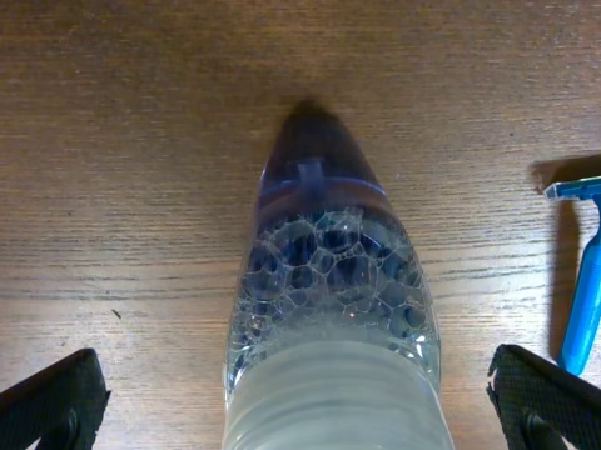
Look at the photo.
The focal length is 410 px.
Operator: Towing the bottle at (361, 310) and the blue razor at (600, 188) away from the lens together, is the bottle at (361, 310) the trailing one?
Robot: yes
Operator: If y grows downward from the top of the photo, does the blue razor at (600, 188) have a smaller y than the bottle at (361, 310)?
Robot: yes
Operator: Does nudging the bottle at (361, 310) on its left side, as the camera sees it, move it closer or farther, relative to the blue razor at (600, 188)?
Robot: closer
